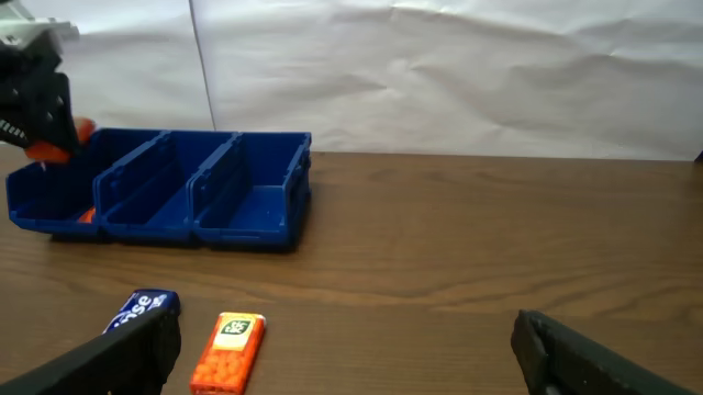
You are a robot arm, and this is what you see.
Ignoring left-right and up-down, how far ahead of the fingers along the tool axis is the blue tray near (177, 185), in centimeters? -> ~31.5 centimeters
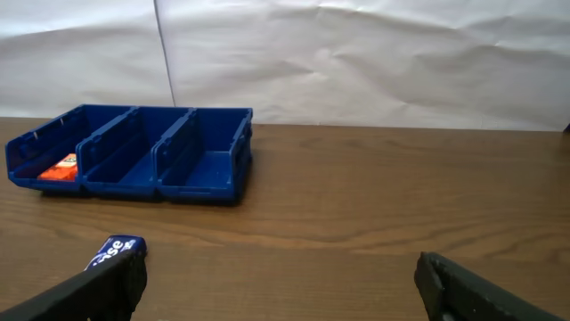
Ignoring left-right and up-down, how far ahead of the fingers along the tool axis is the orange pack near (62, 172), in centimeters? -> ~22.8 centimeters
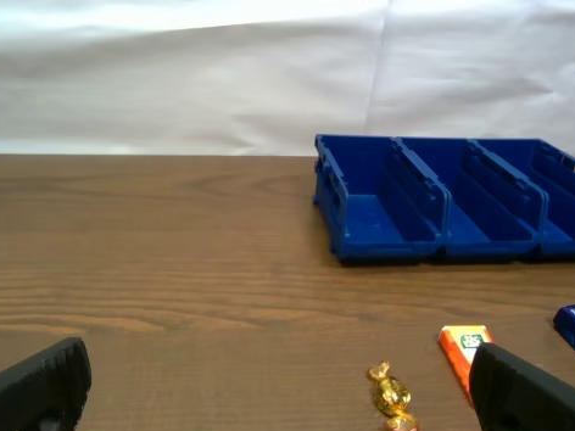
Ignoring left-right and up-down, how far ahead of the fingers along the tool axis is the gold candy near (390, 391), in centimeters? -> ~12.4 centimeters
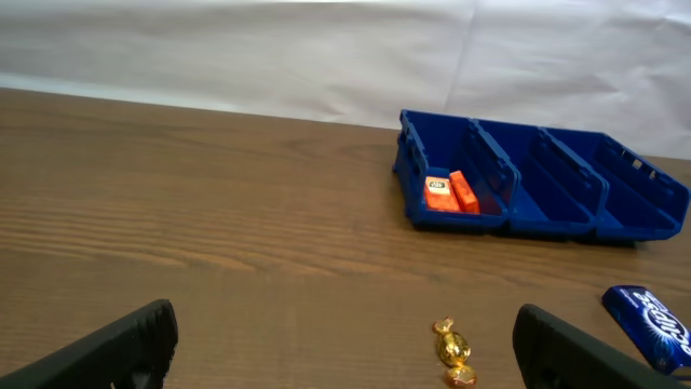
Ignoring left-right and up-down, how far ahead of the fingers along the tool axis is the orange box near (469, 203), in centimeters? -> ~29.1 centimeters
